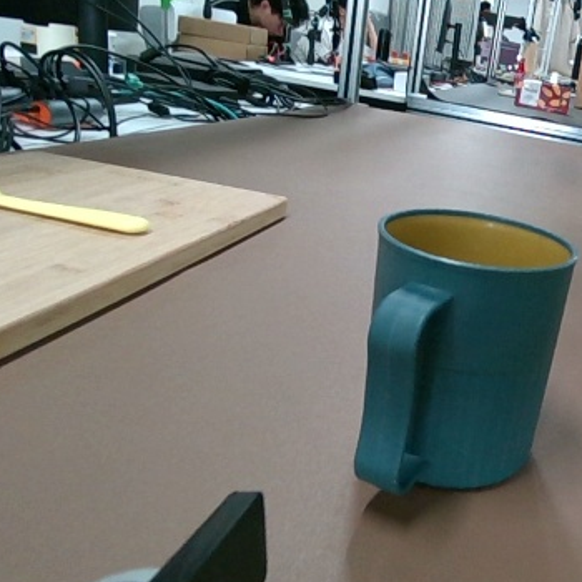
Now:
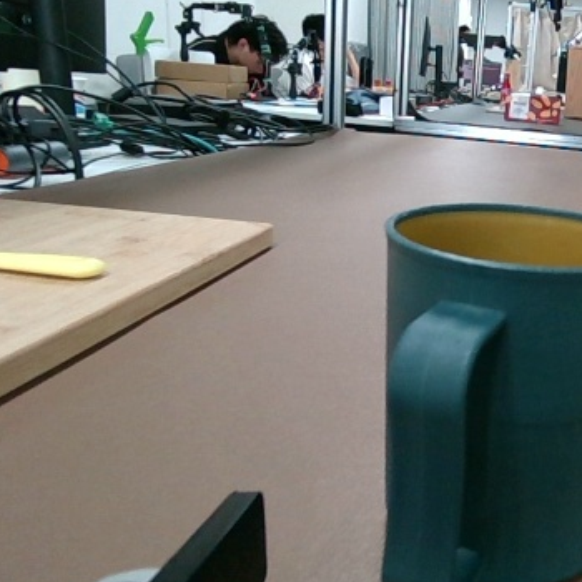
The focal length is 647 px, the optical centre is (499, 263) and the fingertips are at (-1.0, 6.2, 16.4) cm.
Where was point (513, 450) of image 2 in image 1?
[452, 388]
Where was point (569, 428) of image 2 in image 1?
[493, 377]
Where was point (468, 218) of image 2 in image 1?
[440, 221]
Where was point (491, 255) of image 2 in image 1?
[447, 253]
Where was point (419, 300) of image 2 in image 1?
[396, 279]
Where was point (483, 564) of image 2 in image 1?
[424, 467]
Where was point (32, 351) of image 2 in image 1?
[98, 290]
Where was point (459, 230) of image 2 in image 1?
[431, 230]
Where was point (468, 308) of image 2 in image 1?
[427, 288]
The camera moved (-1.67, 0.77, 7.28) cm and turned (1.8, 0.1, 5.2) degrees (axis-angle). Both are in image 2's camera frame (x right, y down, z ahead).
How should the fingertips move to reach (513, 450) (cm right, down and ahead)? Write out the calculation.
Same point in image 1: (452, 388)
Lens distortion: small
With the camera's turn undone = (452, 388) rotated by (-1.8, -0.1, -5.2) degrees = (463, 413)
Shift in x = 463 - 513 = -50 px
Pixels from centre = 463 - 499 = -36 px
Depth = (focal length * move right - pixels from centre * move ahead) / shift = (647 * (-1.67) - (-36) * 7.28) / (-50) = (-1080.49 - (-262.08)) / (-50) = -818.41 / (-50) = 16.4 cm
Right of the camera = (x - centre x) * depth / focal length = (513 - 499) * 16.4 / 647 = 0.4 cm
Down from the camera = (y - centre y) * depth / focal length = (450 - 263) * 16.4 / 647 = 4.7 cm
From the fingertips = (right, down, depth) - fingertips = (0.4, 4.7, 16.4) - (-1.0, 6.2, 16.4) = (1.4, -1.5, 0.0) cm
Between the fingers? maybe
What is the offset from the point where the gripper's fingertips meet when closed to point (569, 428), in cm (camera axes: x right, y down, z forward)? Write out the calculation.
Same point in image 1: (493, 377)
Lens distortion: small
With the camera's turn undone = (493, 377) rotated by (-1.8, -0.1, -5.2) degrees = (503, 398)
Shift in x = 503 - 569 = -66 px
Pixels from centre = 503 - 499 = 4 px
Depth = (focal length * move right - pixels from centre * move ahead) / shift = (647 * (-1.67) - 4 * 7.28) / (-66) = (-1080.49 - 29.12) / (-66) = -1109.61 / (-66) = 16.8 cm
Right of the camera = (x - centre x) * depth / focal length = (569 - 499) * 16.8 / 647 = 1.8 cm
Down from the camera = (y - centre y) * depth / focal length = (428 - 263) * 16.8 / 647 = 4.3 cm
From the fingertips = (right, down, depth) - fingertips = (1.8, 4.3, 16.8) - (-1.0, 6.2, 16.4) = (2.8, -1.9, 0.4) cm
Between the fingers? no
